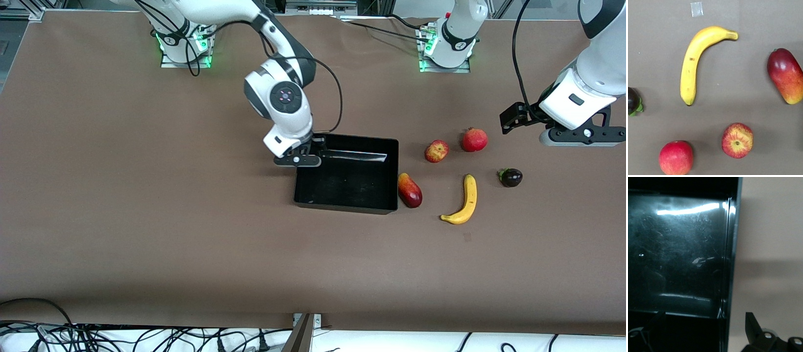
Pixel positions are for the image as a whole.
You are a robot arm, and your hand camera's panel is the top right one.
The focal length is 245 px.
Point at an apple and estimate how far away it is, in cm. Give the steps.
Position in the image: (738, 140)
Edges: (737, 123), (737, 158)
Size in pixels = 158 − 123 = 35 px
Real size ≈ 7.4 cm
Depth = focal length × real size / size in pixels = 245 × 7.4 / 35 = 51.8 cm
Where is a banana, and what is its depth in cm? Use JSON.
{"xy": [694, 60], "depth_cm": 51.4}
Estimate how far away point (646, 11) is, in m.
0.538
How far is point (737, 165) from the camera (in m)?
0.585
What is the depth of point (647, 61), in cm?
55.7
